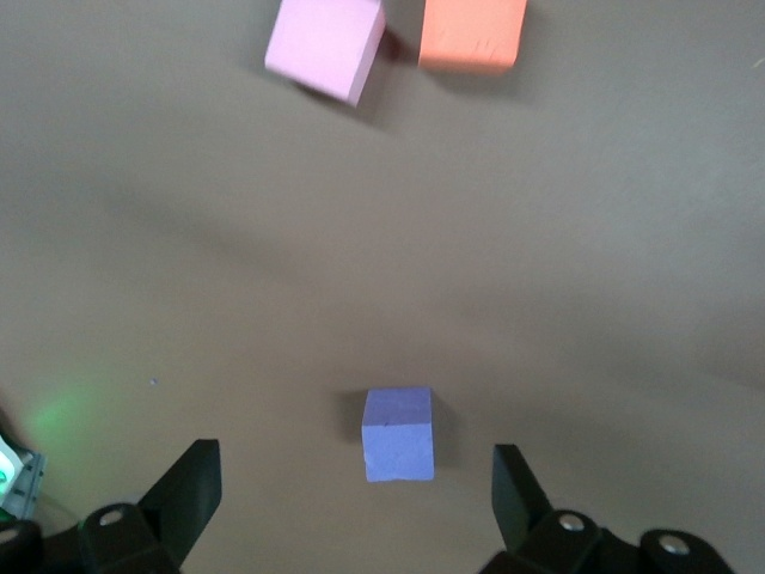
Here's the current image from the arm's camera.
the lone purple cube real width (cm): 5.9
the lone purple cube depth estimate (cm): 38.9
